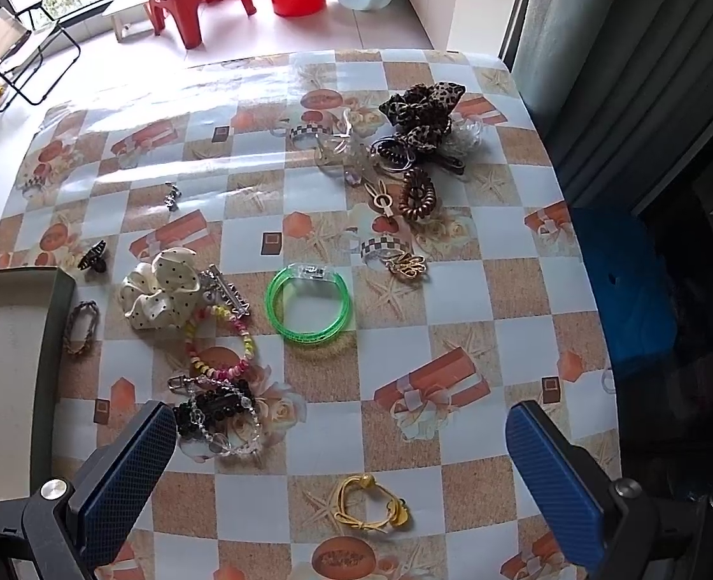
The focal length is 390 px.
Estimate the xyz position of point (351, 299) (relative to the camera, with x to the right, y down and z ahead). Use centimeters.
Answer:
(-0.5, 0.9, 36.8)

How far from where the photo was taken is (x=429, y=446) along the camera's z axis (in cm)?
31.8

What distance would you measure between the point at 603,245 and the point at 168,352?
63.4cm

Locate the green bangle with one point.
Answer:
(309, 304)

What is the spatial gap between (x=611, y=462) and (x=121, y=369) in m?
0.502

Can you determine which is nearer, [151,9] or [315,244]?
[315,244]

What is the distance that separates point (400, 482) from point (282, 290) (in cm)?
20.8

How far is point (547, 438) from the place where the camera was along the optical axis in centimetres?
8.8

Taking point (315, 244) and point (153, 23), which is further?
point (153, 23)

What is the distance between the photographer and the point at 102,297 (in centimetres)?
36.5

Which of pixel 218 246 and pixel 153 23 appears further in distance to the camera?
pixel 153 23

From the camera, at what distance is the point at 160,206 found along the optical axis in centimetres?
40.8

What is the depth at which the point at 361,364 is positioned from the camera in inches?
13.59

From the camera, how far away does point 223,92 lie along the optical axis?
0.470 m

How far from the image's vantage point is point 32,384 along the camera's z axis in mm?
320

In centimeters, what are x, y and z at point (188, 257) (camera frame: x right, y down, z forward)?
(-16.5, -3.3, 35.9)

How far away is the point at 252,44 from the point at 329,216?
143.9 cm

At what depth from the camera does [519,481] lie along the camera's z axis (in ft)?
0.991
